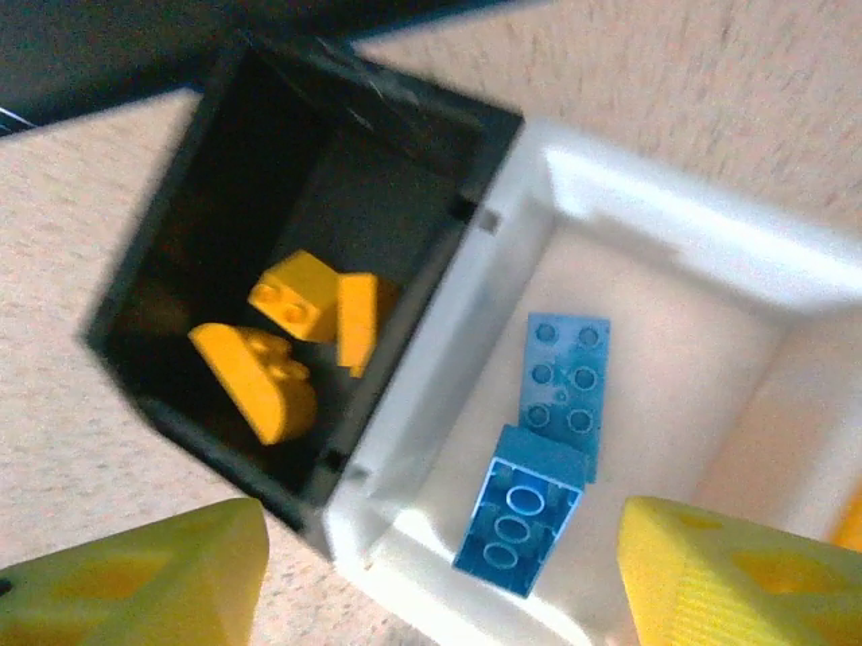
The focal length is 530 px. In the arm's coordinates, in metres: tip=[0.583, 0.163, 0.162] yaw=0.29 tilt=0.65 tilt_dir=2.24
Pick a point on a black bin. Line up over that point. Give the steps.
Black bin: at (337, 189)
Where the gripper would land: (510, 464)
Gap right in the image ≈ -0.088 m
Gap up in the image ≈ 0.125 m
Image right, in the arm's axes = (cos(yaw), sin(yaw)) = (cos(0.29), sin(0.29)) = (0.958, 0.286)
Image up, in the arm's axes = (-sin(yaw), cos(yaw)) = (-0.286, 0.958)
Move = gap right × image right + gap up × image up = -0.088 × (0.958, 0.286) + 0.125 × (-0.286, 0.958) = (-0.120, 0.095) m
Target = tip + move = (0.583, 0.163) + (-0.120, 0.095) = (0.463, 0.258) m
Length of the move = √((-0.120)² + 0.095²) = 0.153 m
Lined up already (within 0.02 m)? 0.153 ≥ 0.02, so no
